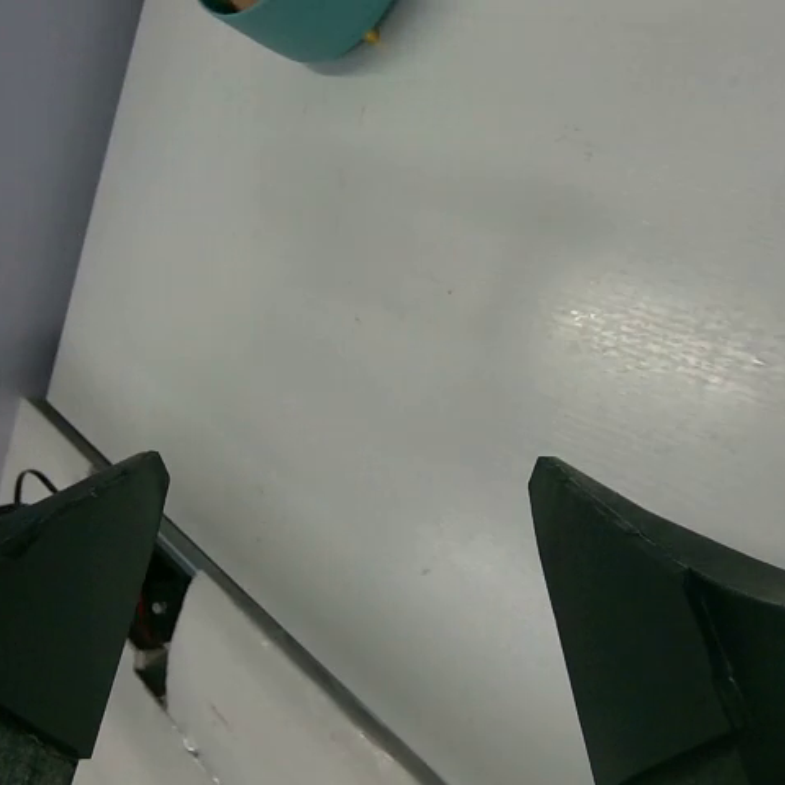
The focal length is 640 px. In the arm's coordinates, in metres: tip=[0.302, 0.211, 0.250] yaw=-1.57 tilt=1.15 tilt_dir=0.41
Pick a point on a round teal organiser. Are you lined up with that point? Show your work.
Round teal organiser: pixel (309, 31)
Spot straight below the gripper: (661, 469)
Gap right in the picture ≈ -0.187 m
Gap up in the picture ≈ 0.286 m
Picture right, in the arm's axes = (cos(yaw), sin(yaw)) = (cos(-1.57), sin(-1.57)) = (0.001, -1.000)
Picture up, in the arm's axes = (-sin(yaw), cos(yaw)) = (1.000, 0.001)
Move = gap right × picture right + gap up × picture up = -0.187 × (0.001, -1.000) + 0.286 × (1.000, 0.001) = (0.286, 0.187) m
New position = tip + move = (0.302, 0.211) + (0.286, 0.187) = (0.588, 0.398) m
Distance to move = √(0.286² + 0.187²) = 0.342 m
Lined up (within 0.02 m)? 0.342 ≥ 0.02, so no
